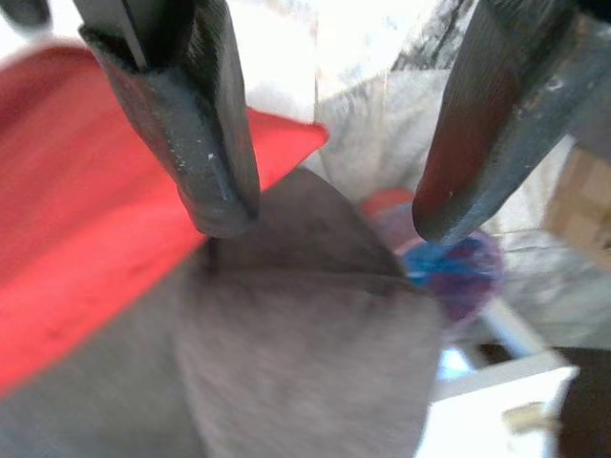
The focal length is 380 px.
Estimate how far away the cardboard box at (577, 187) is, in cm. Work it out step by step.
Actual size ≈ 24.7 cm
Edge pixels: (577, 146), (577, 249)
Apparent size = 249 - 146 = 103 px
Depth = focal length · actual size / apparent size = 380 · 24.7 / 103 = 91.1 cm
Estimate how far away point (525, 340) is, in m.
0.850
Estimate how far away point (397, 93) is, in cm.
76.1
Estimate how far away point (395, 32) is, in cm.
70.0
